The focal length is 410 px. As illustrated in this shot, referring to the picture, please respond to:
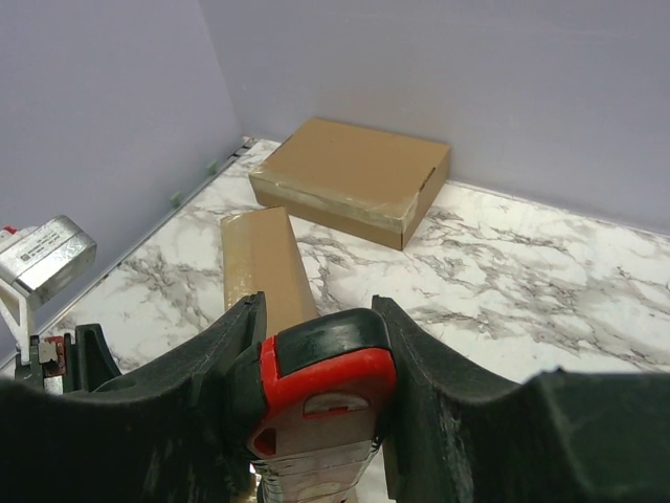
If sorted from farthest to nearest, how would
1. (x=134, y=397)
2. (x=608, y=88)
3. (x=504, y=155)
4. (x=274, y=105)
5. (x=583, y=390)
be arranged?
(x=274, y=105)
(x=504, y=155)
(x=608, y=88)
(x=134, y=397)
(x=583, y=390)

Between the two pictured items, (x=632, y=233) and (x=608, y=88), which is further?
(x=632, y=233)

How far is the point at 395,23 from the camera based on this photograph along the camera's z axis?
550 mm

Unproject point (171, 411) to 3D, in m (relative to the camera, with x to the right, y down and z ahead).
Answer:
(-0.027, 0.025, 0.066)

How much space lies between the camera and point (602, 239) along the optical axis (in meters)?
0.553

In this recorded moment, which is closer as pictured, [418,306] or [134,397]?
[134,397]

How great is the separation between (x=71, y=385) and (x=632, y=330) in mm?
533

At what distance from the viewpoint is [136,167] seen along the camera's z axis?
67.3cm

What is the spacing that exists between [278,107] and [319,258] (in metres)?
0.343

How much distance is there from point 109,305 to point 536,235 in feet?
2.003

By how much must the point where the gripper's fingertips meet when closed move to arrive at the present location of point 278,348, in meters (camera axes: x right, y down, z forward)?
(-0.007, 0.001, -0.061)

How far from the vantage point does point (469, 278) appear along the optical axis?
0.535 meters

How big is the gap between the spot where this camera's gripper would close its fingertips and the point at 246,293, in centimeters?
18.6

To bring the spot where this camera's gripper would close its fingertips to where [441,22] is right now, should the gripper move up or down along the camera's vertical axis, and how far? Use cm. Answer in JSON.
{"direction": "up", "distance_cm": 31.5}

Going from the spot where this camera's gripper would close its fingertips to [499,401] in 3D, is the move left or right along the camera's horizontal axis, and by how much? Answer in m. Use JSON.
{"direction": "right", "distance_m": 0.022}

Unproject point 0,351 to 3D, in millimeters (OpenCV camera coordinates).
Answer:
(-460, 132, 552)

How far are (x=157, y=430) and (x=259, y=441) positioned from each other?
39 mm

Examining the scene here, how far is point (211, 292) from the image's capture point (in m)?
0.570

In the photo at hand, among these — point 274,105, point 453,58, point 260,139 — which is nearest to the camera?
point 453,58

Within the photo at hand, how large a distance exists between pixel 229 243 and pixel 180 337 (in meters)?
0.226

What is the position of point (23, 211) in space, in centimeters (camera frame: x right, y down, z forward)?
(-42.2, -5.8, 54.4)

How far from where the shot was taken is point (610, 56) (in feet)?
1.484

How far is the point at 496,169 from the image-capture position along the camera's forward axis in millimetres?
624

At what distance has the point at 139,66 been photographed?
62.5cm

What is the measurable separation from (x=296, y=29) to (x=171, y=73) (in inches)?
8.81

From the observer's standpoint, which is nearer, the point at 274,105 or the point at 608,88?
the point at 608,88

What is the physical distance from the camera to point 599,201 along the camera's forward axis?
0.574 metres
